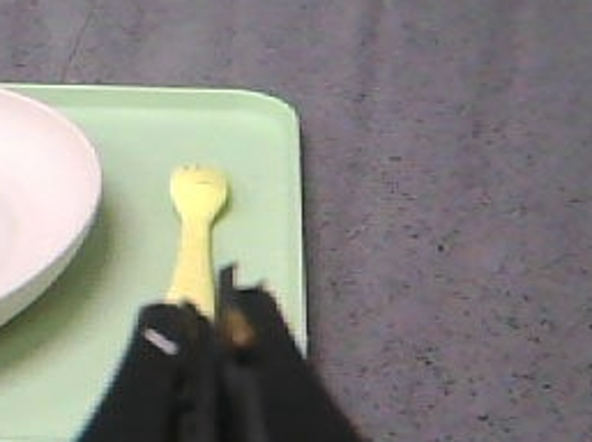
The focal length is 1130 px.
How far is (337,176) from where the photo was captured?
1.758 ft

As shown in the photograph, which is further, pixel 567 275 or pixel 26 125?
pixel 26 125

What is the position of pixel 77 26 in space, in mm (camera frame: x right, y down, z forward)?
(-136, -120, 690)

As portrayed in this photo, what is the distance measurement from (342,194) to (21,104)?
0.503 ft

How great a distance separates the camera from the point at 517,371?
41.9 cm

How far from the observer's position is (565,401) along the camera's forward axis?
40.7 cm

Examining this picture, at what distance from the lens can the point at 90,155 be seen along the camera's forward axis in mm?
473

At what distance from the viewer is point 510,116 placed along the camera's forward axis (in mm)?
599

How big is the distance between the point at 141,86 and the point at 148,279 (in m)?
0.19

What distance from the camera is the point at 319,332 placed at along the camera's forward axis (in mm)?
431

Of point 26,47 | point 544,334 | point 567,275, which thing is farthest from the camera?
point 26,47

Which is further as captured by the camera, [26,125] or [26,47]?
[26,47]

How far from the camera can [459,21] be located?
71.7 cm

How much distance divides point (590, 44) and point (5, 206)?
37.6 centimetres

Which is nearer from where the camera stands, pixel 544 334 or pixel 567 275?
pixel 544 334

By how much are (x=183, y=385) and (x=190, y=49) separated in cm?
58.1

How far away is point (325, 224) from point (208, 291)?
7.5 cm

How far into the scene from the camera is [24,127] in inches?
20.11

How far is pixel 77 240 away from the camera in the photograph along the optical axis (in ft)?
1.38

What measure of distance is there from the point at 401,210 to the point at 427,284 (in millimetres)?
57

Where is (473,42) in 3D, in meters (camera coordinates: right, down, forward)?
(0.106, -0.107, 0.687)

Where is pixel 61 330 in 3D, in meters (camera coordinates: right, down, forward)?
(-0.087, 0.040, 0.421)

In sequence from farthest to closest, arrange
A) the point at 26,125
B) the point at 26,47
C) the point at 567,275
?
the point at 26,47 → the point at 26,125 → the point at 567,275
